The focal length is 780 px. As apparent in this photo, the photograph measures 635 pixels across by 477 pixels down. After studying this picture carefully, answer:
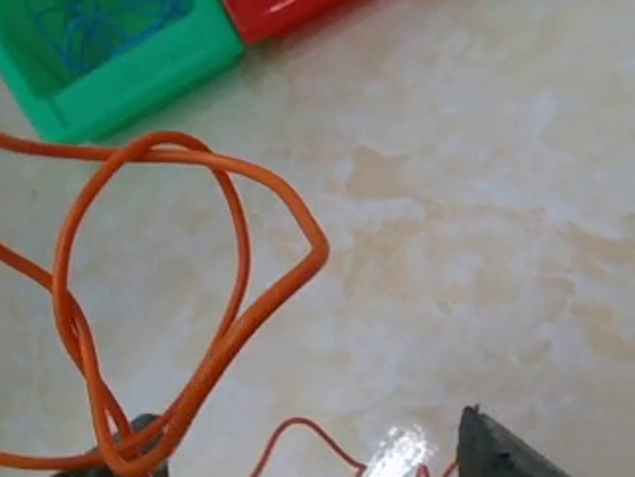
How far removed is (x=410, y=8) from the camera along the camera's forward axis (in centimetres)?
41.2

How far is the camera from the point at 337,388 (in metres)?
0.310

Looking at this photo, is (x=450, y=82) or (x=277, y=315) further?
(x=450, y=82)

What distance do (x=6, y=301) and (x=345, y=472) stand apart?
23.3cm

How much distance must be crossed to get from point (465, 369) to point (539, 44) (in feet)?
0.531

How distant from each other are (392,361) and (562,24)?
0.177m

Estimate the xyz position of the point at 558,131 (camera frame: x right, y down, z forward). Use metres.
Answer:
(0.102, -0.045, 0.332)

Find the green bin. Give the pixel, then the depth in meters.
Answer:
[88, 6], 0.524 meters

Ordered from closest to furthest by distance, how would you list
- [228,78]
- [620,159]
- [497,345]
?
[497,345]
[620,159]
[228,78]

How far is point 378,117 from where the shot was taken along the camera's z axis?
381mm

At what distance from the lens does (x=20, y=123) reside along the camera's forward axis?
0.512m

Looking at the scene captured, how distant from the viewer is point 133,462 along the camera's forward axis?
0.116 metres

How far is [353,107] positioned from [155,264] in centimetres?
12.5

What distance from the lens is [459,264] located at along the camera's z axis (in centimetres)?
31.8

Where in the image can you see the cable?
(159, 224)

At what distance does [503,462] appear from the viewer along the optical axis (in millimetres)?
113

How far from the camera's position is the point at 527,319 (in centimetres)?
29.2

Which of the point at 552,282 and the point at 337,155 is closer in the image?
the point at 552,282

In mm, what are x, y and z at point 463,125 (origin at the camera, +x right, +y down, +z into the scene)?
(66, -50, 356)
